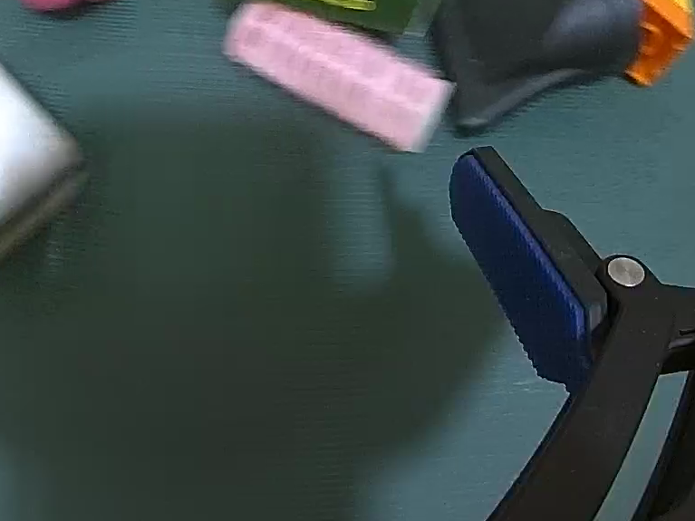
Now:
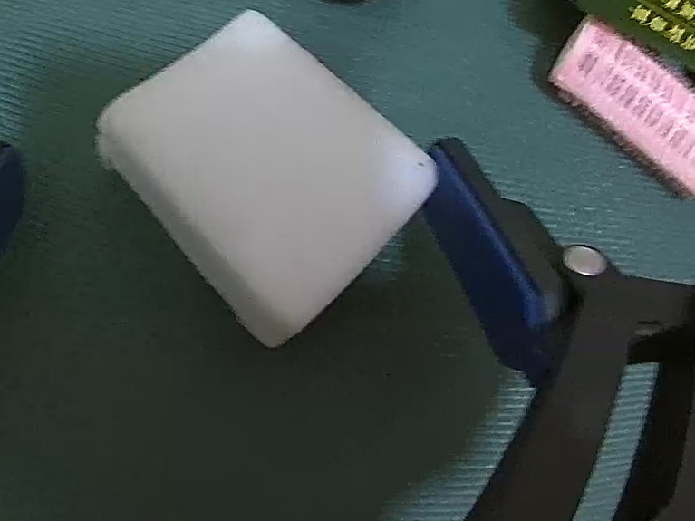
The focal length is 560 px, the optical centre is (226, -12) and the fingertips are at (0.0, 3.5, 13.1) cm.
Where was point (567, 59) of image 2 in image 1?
[232, 36]
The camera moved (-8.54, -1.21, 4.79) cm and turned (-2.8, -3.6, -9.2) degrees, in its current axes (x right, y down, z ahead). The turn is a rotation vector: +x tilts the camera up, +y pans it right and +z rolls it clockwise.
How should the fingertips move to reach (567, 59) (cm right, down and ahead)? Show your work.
Match in image 1: (232, 36)
Lens distortion: too large to triangulate
Estimated depth: about 14.0 cm
Right of the camera: about 9.9 cm
Down from the camera: about 2.1 cm
Offset = (right, down, depth) - fingertips = (9.9, 2.1, 14.0) - (0.0, 3.5, 13.1) = (9.9, -1.4, 0.9) cm
Between the fingers? no
